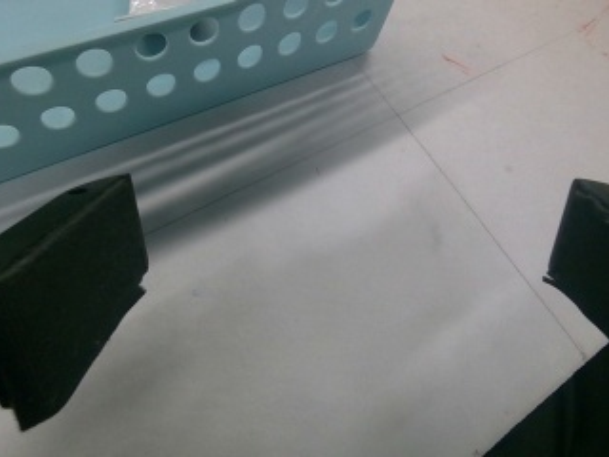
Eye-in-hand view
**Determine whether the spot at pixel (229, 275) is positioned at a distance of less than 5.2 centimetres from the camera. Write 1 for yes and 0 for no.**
0

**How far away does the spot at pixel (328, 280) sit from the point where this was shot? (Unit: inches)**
Approximately 5.0 inches.

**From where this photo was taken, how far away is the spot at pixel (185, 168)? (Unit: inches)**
Looks like 5.3 inches.

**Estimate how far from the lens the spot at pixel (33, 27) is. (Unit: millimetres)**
About 150 millimetres from the camera.

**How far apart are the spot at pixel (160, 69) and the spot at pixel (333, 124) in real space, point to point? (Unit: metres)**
Somewhere around 0.062 metres.

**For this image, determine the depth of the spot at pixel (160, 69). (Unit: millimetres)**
Maybe 116 millimetres.

